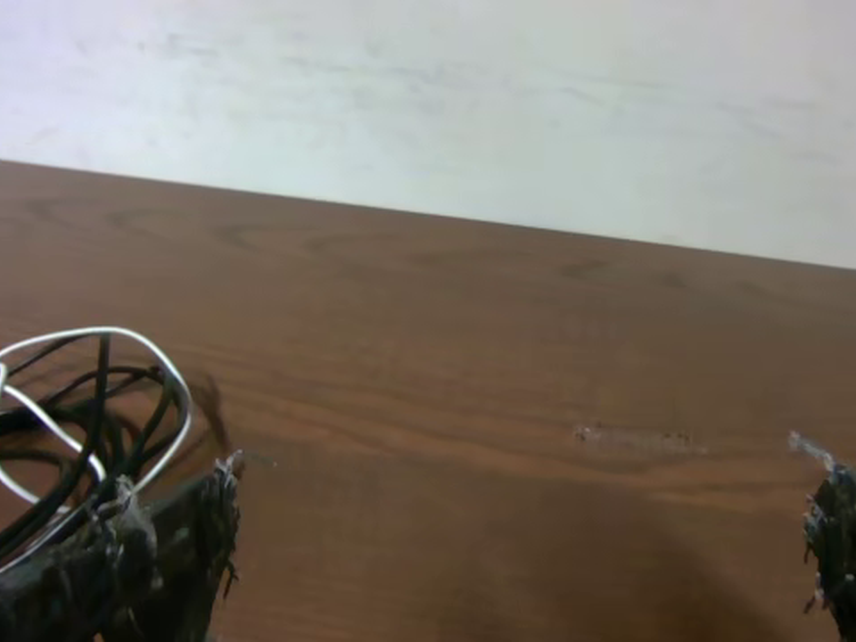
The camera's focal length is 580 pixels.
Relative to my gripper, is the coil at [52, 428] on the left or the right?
Left
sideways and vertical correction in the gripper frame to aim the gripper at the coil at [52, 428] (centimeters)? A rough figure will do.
Left 25 centimeters and down 12 centimeters
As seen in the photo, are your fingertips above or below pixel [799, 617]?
Above
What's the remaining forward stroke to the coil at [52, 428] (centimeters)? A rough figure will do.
19 centimeters
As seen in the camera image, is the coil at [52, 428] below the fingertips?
No
